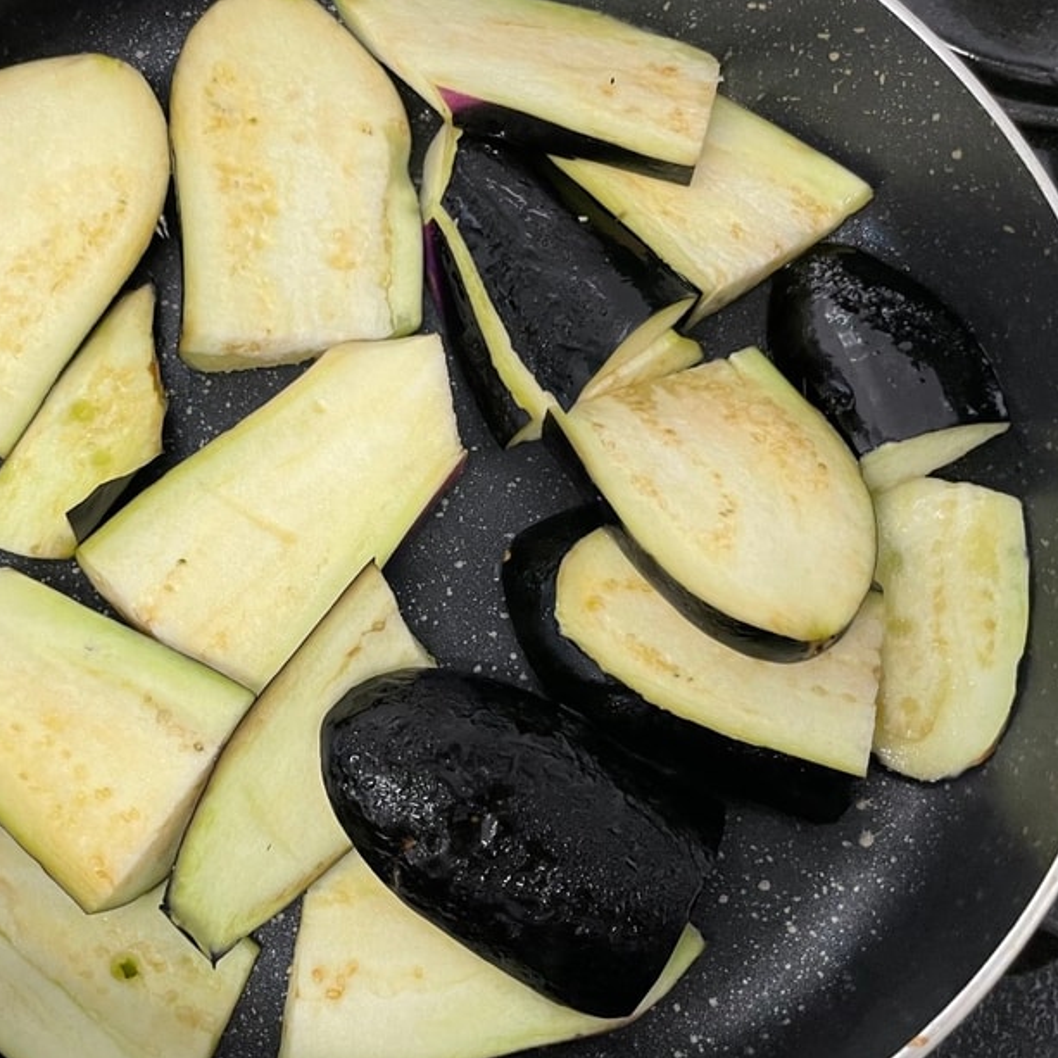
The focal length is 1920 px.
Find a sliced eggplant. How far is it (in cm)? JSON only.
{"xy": [25, 941], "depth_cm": 34.2}
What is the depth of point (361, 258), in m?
0.371
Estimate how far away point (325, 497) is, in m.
0.354
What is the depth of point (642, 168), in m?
0.371
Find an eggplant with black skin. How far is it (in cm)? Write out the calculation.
Location: (522, 831)
Opposite edges: (333, 708), (679, 938)
Apparent span = √((679 − 333)² + (938 − 708)²) = 415 px
Physical span ≈ 7.1 cm
Distance from the camera = focal length × physical span / apparent span = 1920 × 7.1 / 415 = 32.8 cm
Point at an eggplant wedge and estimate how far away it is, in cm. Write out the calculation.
Location: (413, 993)
Opposite edges: (287, 986), (653, 1003)
Apparent span = √((653 − 287)² + (1003 − 986)²) = 366 px
Physical span ≈ 6.6 cm
Distance from the camera = focal length × physical span / apparent span = 1920 × 6.6 / 366 = 34.6 cm
